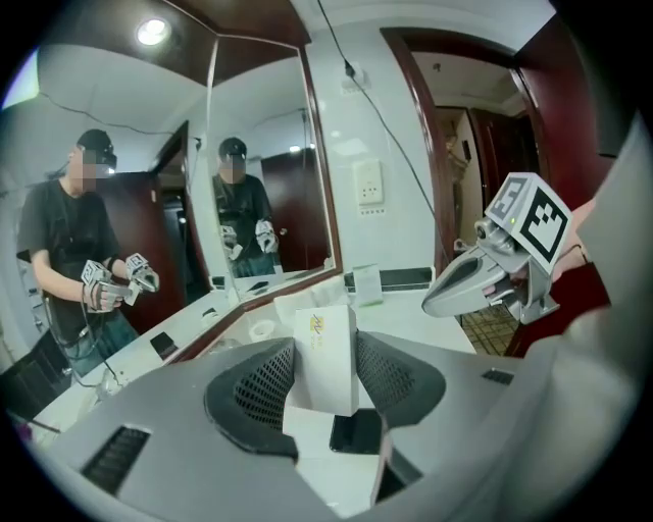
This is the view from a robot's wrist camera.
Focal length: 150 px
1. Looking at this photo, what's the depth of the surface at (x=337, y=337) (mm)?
Depth: 98 millimeters.
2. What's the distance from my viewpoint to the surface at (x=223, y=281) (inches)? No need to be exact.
Looks like 32 inches.
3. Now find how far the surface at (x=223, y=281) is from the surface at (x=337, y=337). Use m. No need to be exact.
Just about 0.95 meters.
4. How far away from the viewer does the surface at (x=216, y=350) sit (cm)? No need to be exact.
About 28 centimeters.
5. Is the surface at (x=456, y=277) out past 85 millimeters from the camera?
Yes
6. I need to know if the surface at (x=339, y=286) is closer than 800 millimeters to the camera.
Yes
